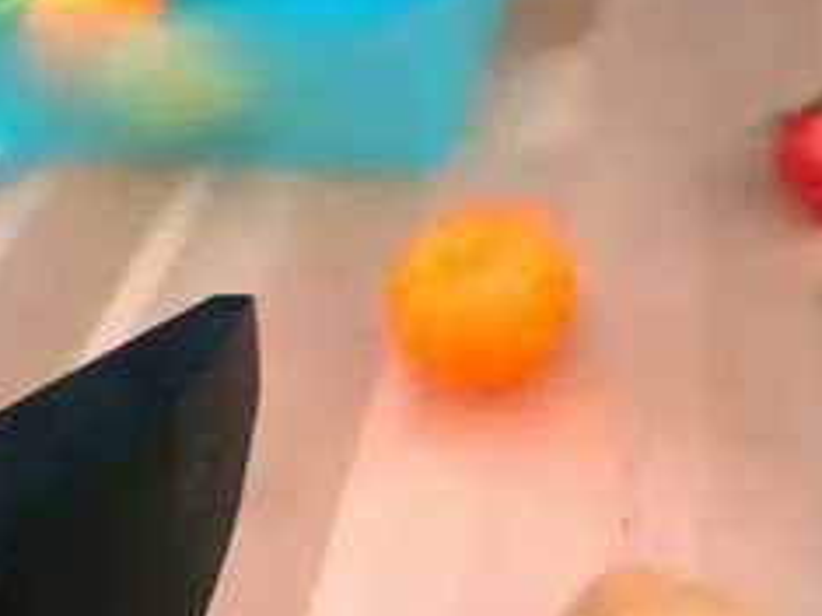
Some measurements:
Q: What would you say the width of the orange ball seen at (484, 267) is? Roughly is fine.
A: 50 mm
